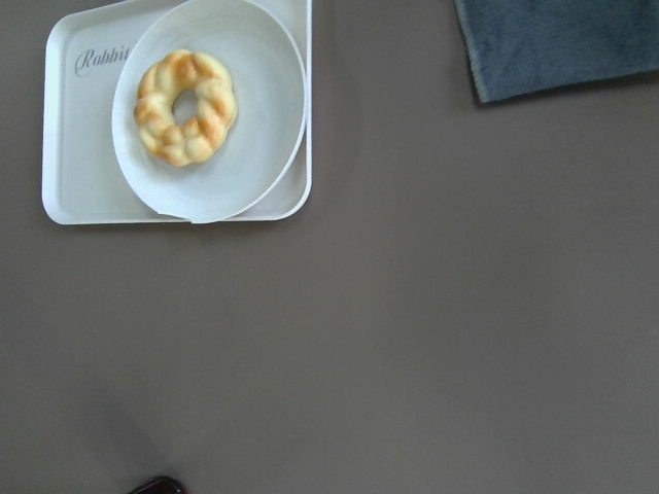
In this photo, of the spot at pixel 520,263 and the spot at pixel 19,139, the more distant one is the spot at pixel 19,139.
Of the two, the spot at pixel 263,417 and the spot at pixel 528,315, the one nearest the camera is the spot at pixel 528,315.
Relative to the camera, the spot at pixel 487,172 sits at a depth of 356 mm.
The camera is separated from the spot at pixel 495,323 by 351 mm.
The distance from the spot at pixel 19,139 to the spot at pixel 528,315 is 559 mm.
